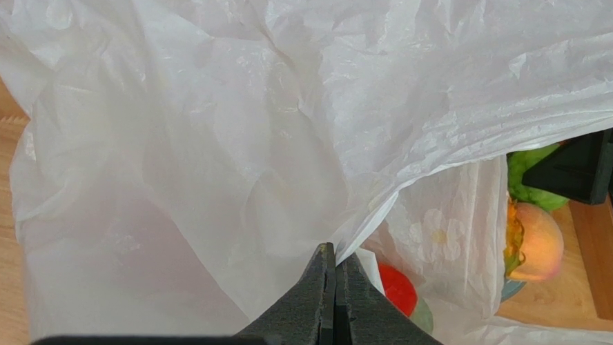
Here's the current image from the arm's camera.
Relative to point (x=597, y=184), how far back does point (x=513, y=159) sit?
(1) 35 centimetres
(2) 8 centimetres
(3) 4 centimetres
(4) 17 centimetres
(2) 8 centimetres

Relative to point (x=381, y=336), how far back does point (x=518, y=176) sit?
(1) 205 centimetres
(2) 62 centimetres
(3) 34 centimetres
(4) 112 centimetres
(3) 34 centimetres

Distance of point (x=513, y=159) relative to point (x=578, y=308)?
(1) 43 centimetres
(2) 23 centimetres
(2) 23 centimetres

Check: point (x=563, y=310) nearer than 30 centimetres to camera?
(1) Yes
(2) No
(2) No

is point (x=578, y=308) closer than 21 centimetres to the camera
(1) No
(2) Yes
(1) No

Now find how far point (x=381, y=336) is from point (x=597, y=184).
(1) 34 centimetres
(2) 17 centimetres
(1) 34 centimetres

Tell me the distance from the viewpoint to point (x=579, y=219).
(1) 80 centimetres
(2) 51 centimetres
(2) 51 centimetres

